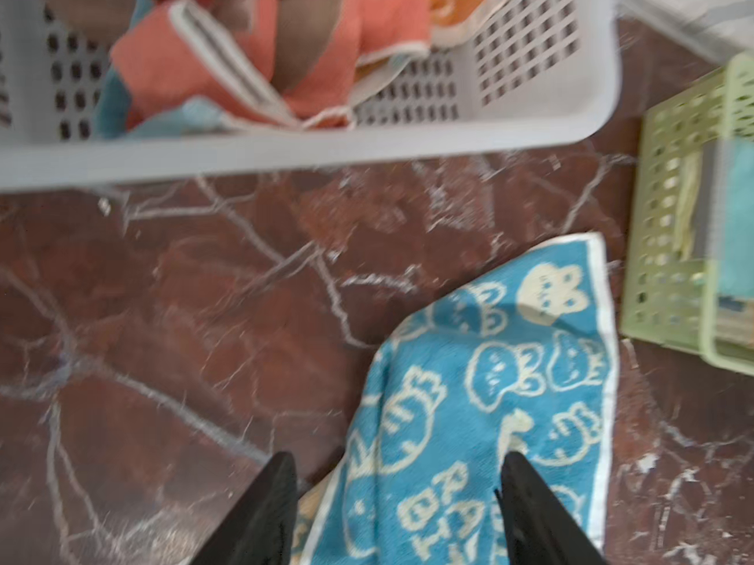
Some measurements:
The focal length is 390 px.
1. How far ahead of the fingertips, in the direction they point, is the bunched coral towel seen at 328,41, in cm? A rough figure will do.
~19 centimetres
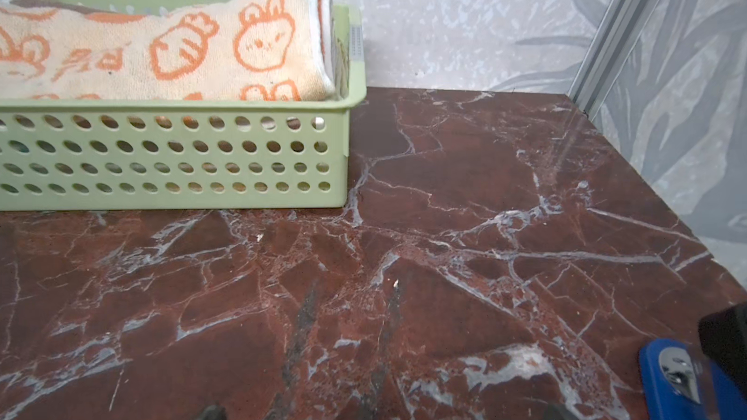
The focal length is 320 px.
2. How far ahead of the fingertips, in the direction they point, is the green basket seen at 137,163, in cm? A rough figure will do.
~15 centimetres
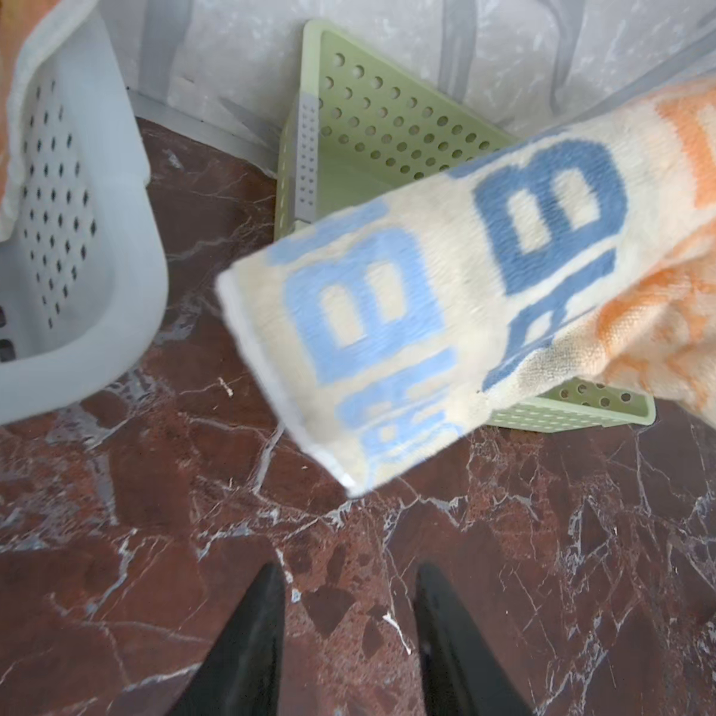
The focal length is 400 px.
3. How far ahead of the fingertips, in the direction they point, is the white basket seen at 77,248, in cm? A rough figure will do.
~8 centimetres
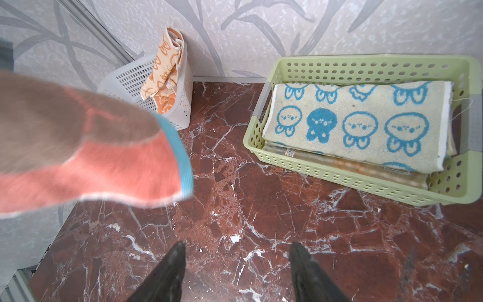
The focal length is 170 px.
4. How far ahead of the fingertips, in the direction they point, is the green basket seen at 339,180, in cm? A rough figure will do.
~17 centimetres
